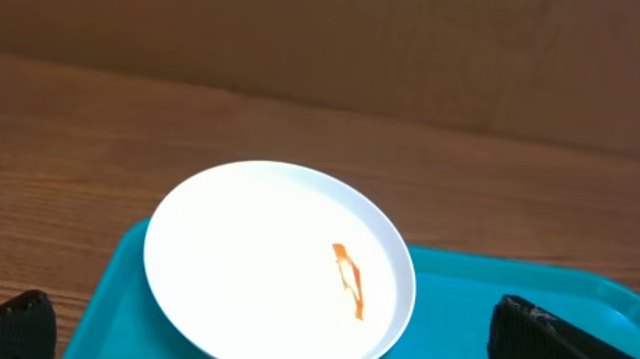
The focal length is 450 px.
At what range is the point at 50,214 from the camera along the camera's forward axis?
33.7 cm

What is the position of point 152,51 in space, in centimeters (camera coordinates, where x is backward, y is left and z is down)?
(-58.1, 22.7, -17.2)

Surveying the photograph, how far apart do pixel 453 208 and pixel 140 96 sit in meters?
0.38

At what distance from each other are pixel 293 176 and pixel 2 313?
0.31 metres

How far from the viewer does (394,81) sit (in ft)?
1.99

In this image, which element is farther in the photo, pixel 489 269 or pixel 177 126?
pixel 177 126

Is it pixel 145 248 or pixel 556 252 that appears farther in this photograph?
pixel 556 252

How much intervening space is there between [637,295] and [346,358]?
25.6 centimetres

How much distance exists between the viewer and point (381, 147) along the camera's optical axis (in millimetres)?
552

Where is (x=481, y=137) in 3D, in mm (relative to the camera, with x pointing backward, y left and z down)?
(-639, -218, -58)

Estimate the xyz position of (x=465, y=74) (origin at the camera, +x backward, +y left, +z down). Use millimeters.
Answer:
(-604, -189, -139)

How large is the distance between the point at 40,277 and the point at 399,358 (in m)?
0.24

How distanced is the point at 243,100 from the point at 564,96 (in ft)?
1.40

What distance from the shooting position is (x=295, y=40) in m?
0.57

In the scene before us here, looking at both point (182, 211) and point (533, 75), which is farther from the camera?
point (533, 75)

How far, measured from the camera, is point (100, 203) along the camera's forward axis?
1.184ft

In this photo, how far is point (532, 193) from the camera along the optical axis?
1.750 feet

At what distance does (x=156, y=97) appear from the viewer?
21.30 inches

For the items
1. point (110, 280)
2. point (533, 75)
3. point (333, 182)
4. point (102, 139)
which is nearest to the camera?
point (110, 280)

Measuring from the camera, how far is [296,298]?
0.31 meters

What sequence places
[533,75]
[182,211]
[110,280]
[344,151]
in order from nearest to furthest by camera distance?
1. [110,280]
2. [182,211]
3. [344,151]
4. [533,75]

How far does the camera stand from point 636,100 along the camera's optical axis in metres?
0.64

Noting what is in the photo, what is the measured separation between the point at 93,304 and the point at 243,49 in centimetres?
40.7
